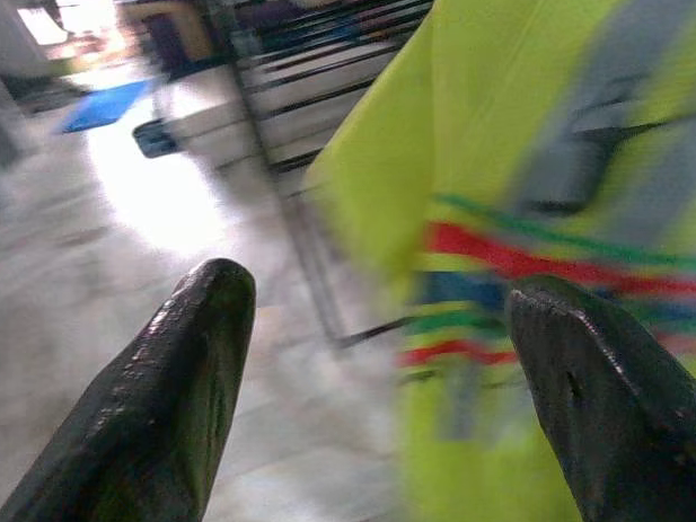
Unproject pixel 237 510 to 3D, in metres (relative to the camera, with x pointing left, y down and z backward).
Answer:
(0.186, 0.418, -0.766)

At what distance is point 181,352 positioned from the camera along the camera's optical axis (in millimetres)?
65

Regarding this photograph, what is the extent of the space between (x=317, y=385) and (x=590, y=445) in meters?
0.854

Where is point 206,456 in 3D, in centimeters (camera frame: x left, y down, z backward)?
(2.2, 3.1, -7.2)

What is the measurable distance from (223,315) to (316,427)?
0.819 m

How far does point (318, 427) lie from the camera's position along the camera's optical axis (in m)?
0.841

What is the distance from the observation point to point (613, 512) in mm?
65

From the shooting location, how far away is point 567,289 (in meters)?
0.083

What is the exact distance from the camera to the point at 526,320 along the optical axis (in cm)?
9.3

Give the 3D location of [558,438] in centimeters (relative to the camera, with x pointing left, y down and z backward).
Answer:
(-3.7, 3.1, -7.9)

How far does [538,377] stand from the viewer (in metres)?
0.088

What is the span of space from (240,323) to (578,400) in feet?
0.203

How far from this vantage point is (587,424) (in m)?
0.070

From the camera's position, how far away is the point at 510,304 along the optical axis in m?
0.103

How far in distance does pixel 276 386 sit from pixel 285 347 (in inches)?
3.25

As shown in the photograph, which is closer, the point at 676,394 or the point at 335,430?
the point at 676,394

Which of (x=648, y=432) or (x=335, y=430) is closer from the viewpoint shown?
(x=648, y=432)

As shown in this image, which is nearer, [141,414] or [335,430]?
[141,414]

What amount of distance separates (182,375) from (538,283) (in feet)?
0.225

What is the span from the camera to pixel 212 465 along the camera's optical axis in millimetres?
75
